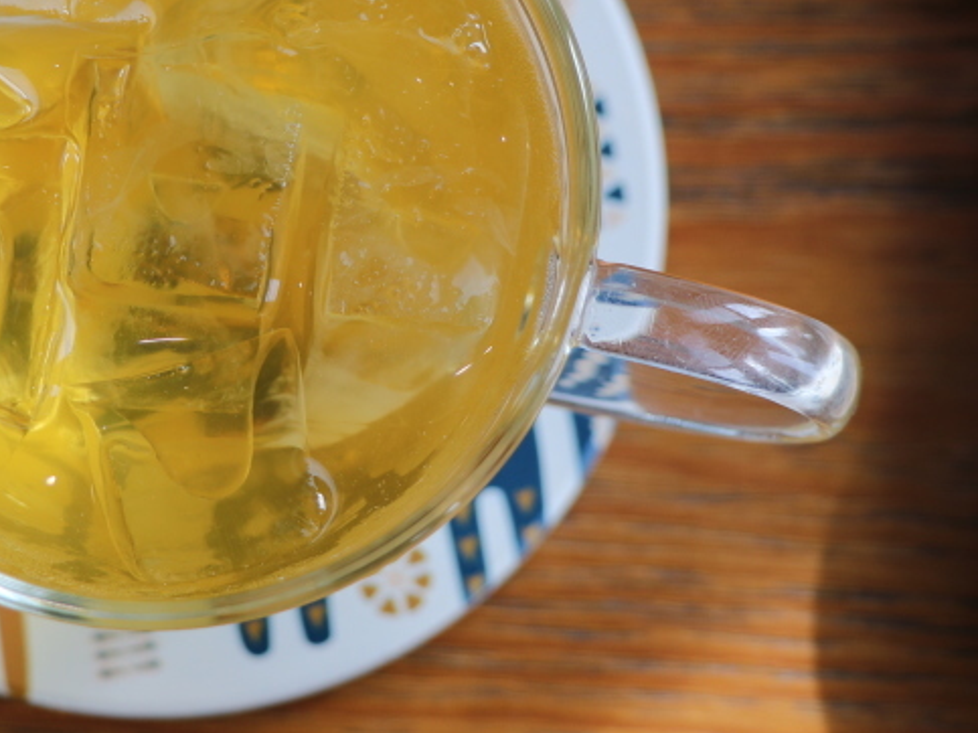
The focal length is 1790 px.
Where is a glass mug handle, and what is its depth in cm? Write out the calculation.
Location: (715, 359)
Edges: (580, 324), (855, 397)
Apparent span = √((855 − 580)² + (397 − 324)²) = 285 px
Physical span ≈ 2.8 cm
Depth = focal length × physical span ÷ apparent span = 1790 × 2.8 ÷ 285 = 17.6 cm
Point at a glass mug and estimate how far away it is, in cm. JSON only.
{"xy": [195, 201], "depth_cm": 17.6}
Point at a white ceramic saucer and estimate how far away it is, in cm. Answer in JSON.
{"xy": [29, 636], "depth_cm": 20.6}
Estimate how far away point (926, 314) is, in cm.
21.9
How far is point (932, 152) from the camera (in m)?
0.22
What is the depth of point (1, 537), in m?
0.18
